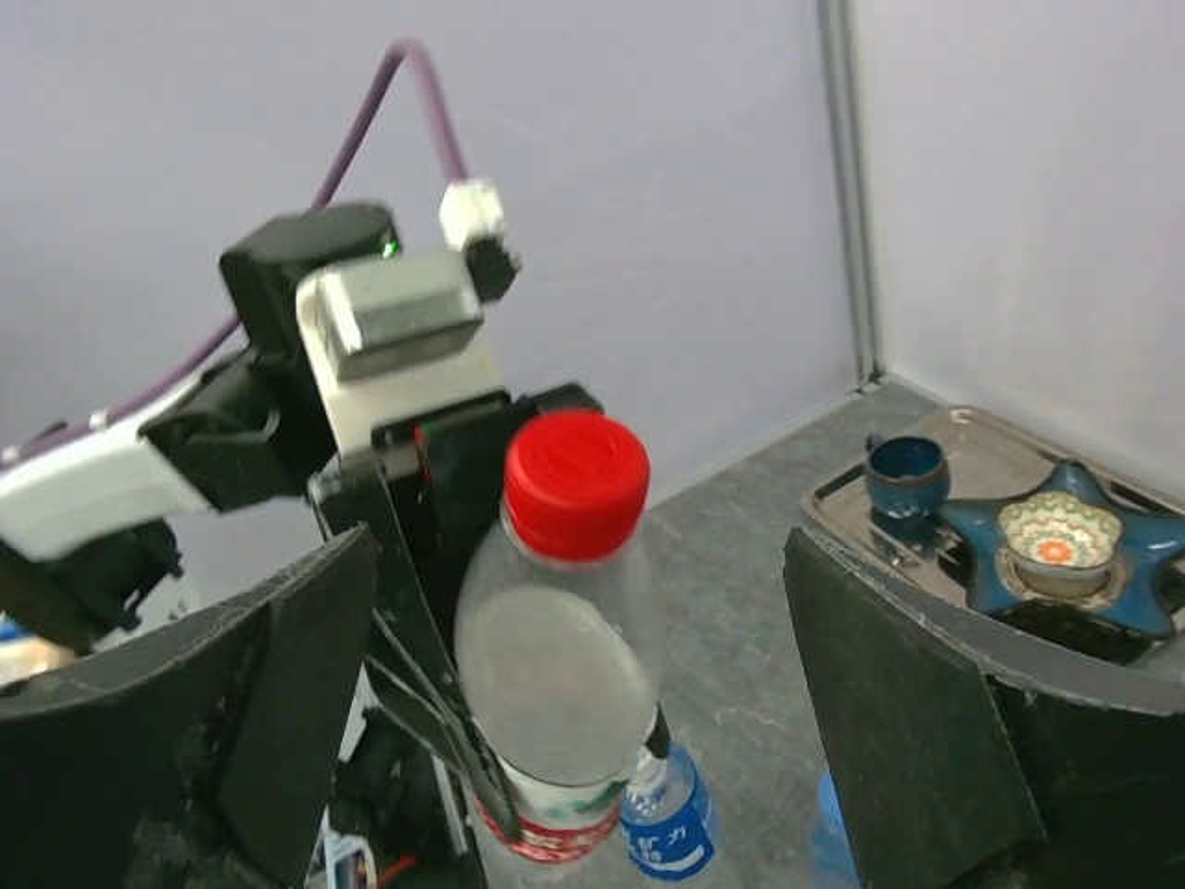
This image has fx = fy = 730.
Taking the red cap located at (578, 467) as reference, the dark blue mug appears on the right side in the photo.
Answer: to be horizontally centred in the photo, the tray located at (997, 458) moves left.
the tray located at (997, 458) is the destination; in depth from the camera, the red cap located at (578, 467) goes farther
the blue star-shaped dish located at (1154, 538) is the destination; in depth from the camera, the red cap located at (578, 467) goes farther
